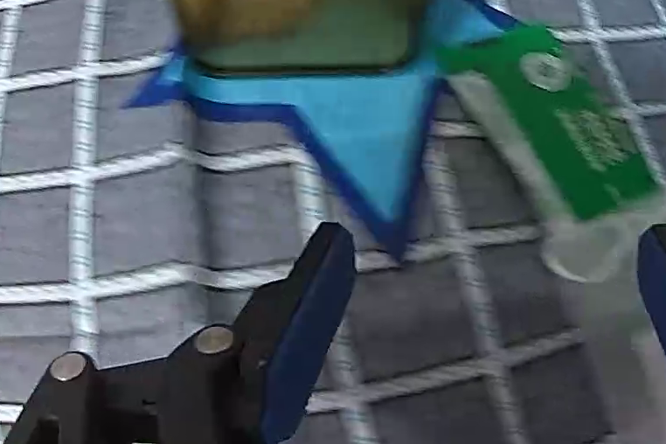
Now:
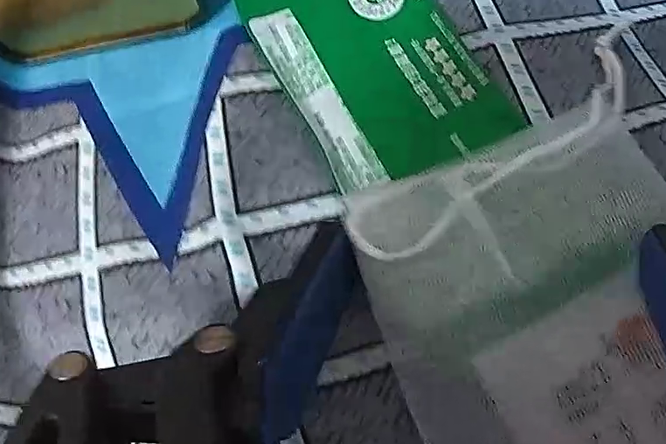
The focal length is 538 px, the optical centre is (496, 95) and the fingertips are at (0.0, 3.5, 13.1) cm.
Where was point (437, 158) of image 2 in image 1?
[603, 204]
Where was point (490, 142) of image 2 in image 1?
[635, 195]
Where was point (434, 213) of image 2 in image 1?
[607, 249]
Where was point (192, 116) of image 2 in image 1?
[406, 150]
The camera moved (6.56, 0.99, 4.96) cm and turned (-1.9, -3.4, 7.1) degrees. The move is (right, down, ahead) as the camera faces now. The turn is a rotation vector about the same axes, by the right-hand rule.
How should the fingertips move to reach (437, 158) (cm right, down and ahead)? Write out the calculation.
In image 1: (603, 204)
Lens distortion: small
Without the rotation = (603, 204) rotated by (1.9, 3.4, -7.1) degrees = (648, 171)
Parallax in x = 648 - 437 = 211 px
Pixels from centre = 648 - 496 = 152 px
Depth = (focal length · move right - pixels from centre · move ahead) / parallax = (538 · 6.56 - 152 · 4.96) / 211 = (3529.28 - 753.92) / 211 = 2775.36 / 211 = 13.2 cm
Right of the camera = (x - centre x) · depth / focal length = (437 - 496) · 13.2 / 538 = -1.4 cm
Down from the camera = (y - centre y) · depth / focal length = (158 - 95) · 13.2 / 538 = 1.5 cm
From the fingertips = (right, down, depth) - fingertips = (-1.4, 1.5, 13.2) - (0.0, 3.5, 13.1) = (-1.4, -2.0, 0.1) cm
Between the fingers? maybe
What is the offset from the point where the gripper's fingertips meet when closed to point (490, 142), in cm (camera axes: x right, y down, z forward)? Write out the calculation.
In image 1: (635, 195)
Lens distortion: small
Without the rotation = (635, 195) rotated by (1.9, 3.4, -7.1) degrees = (679, 158)
Parallax in x = 679 - 490 = 189 px
Pixels from centre = 679 - 496 = 183 px
Depth = (focal length · move right - pixels from centre · move ahead) / parallax = (538 · 6.56 - 183 · 4.96) / 189 = (3529.28 - 907.68) / 189 = 2621.6 / 189 = 13.9 cm
Right of the camera = (x - centre x) · depth / focal length = (490 - 496) · 13.9 / 538 = -0.2 cm
Down from the camera = (y - centre y) · depth / focal length = (142 - 95) · 13.9 / 538 = 1.2 cm
From the fingertips = (right, down, depth) - fingertips = (-0.2, 1.2, 13.9) - (0.0, 3.5, 13.1) = (-0.2, -2.3, 0.8) cm
Between the fingers? no
